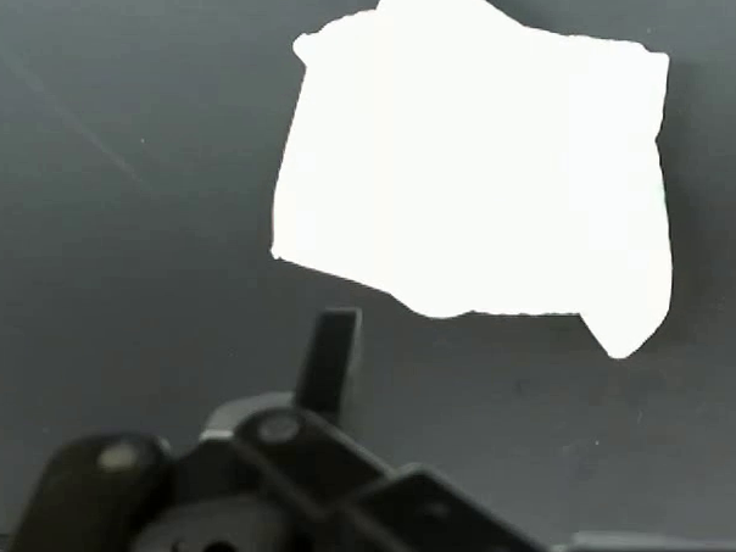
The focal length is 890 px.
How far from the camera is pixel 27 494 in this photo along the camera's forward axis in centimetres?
60.5

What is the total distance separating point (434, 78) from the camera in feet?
1.412

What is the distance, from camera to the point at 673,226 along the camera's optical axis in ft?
1.420

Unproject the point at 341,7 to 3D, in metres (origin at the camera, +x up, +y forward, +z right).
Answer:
(0.130, 0.432, -0.012)

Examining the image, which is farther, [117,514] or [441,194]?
[441,194]

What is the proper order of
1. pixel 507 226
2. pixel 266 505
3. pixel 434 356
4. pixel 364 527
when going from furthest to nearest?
pixel 434 356
pixel 507 226
pixel 266 505
pixel 364 527

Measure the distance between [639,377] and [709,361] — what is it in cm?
3.7

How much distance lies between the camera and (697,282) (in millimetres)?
441

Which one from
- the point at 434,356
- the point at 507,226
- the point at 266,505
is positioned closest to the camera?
the point at 266,505

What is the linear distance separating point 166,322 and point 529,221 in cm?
21.9

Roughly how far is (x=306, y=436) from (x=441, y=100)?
13.30 inches

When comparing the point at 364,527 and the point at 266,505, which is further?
the point at 266,505

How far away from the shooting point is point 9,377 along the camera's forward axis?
570 millimetres

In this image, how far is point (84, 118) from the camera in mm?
489

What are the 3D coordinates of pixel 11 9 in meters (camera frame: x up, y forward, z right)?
(0.138, 0.473, -0.183)

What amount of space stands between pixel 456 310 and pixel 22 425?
0.961 ft

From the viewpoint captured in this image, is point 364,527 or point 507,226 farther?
point 507,226

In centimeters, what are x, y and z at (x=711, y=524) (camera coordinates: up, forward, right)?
(-14.0, 49.3, 19.3)

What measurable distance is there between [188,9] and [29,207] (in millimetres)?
153

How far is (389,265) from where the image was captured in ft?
1.563

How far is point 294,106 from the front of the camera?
1.498ft

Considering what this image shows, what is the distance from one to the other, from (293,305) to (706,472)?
245 millimetres

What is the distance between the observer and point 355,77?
44.1 cm
